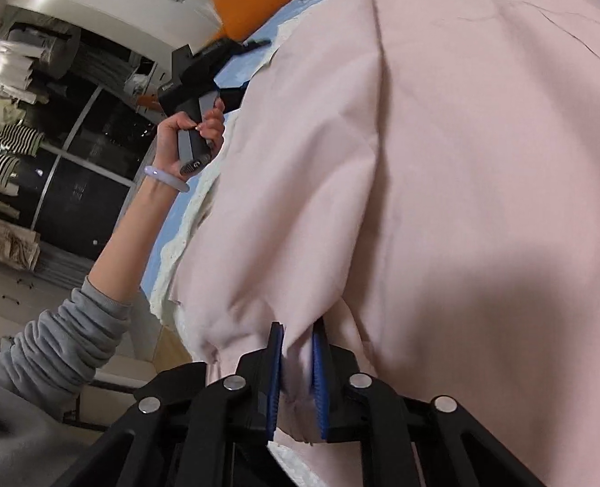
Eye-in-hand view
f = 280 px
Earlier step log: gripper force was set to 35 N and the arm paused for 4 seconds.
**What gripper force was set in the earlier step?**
The gripper force was set to 35 N.

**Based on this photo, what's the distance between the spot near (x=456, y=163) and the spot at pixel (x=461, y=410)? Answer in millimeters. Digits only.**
111

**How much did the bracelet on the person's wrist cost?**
Can't tell from the photo

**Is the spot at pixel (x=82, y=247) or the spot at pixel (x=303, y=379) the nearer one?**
spot at pixel (x=303, y=379)

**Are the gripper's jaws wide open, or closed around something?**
Mostly closed, pinching the fabric

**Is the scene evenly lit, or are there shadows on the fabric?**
It isn't evenly lit, as a soft shadow falls across the lower right of the pink fabric.

